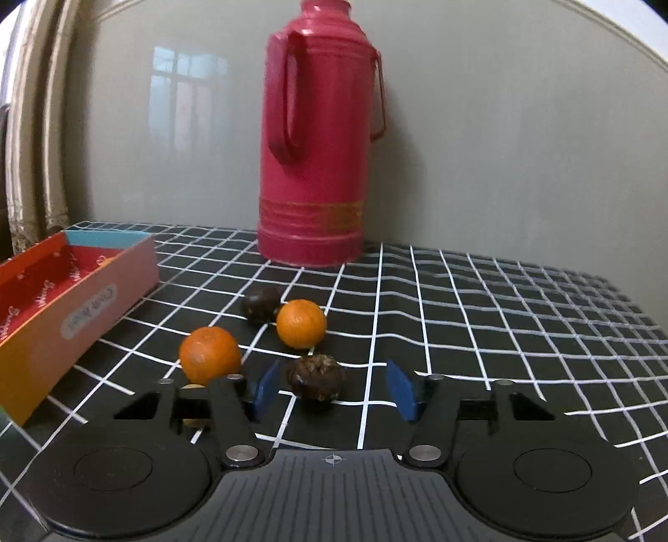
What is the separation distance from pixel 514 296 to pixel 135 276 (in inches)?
16.89

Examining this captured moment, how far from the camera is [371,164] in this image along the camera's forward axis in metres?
0.456

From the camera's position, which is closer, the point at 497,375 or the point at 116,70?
the point at 497,375

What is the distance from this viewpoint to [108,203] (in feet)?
1.847

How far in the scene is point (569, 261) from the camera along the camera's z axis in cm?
45.0

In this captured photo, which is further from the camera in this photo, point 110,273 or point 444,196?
point 444,196

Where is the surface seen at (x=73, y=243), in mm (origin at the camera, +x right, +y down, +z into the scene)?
(-335, -58, 301)

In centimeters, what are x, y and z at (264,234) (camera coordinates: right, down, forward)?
(-8.6, -6.8, 39.2)

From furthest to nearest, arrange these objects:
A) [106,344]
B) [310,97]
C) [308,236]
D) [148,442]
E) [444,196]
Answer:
[444,196] → [308,236] → [310,97] → [106,344] → [148,442]

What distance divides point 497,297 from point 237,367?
11.72 inches

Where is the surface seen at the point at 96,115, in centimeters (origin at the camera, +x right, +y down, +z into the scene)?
(-53.7, -39.4, 47.9)

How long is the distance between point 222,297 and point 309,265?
0.390ft

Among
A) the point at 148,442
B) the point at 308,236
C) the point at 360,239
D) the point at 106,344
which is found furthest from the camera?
the point at 360,239

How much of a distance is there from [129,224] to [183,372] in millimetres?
483

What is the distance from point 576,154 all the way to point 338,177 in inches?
16.85

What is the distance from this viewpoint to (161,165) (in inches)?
20.09

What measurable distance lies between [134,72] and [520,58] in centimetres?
72.6

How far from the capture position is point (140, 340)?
0.224m

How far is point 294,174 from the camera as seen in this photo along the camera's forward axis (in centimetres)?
33.5

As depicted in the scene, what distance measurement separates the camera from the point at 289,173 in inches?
13.22

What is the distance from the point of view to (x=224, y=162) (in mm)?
493

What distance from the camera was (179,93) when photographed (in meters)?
0.447
